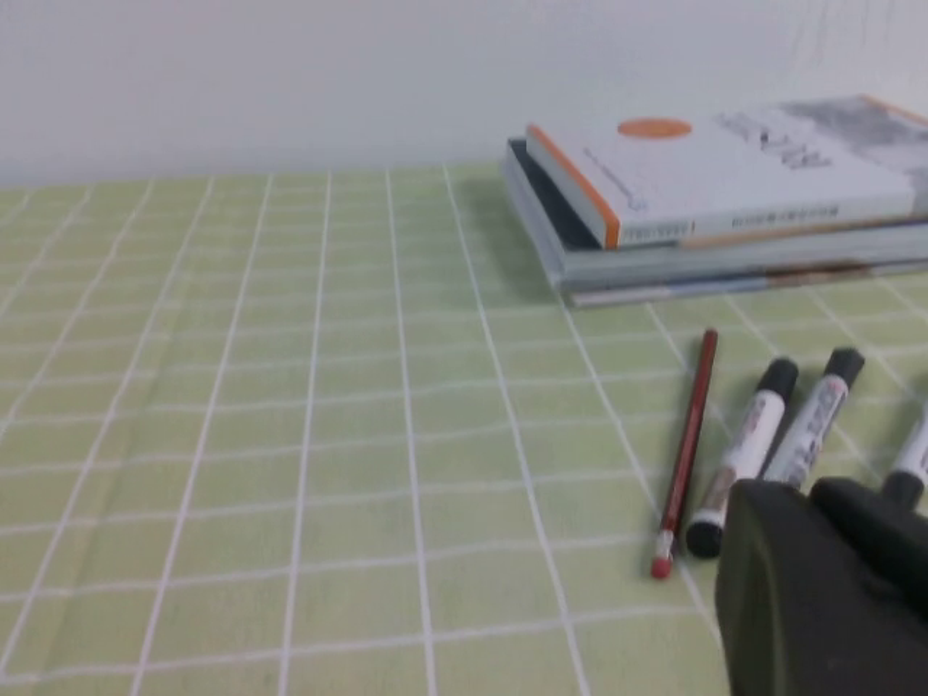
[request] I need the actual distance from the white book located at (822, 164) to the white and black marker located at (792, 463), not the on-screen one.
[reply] ~0.255 m
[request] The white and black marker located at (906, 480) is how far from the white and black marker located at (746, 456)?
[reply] ~0.059 m
